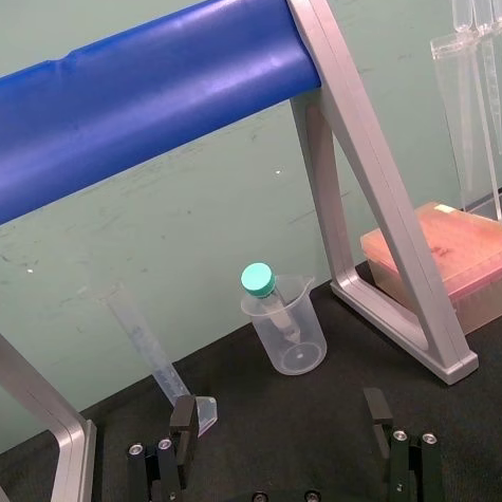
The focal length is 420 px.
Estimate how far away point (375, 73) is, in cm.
66.8
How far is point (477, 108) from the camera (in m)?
0.288
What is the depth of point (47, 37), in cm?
54.6
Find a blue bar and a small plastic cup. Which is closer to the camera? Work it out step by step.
Blue bar: at (115, 112), depth ≈ 24.1 cm
Small plastic cup: at (289, 335), depth ≈ 32.8 cm
Depths: 24.1 < 32.8
Closer to the camera: blue bar
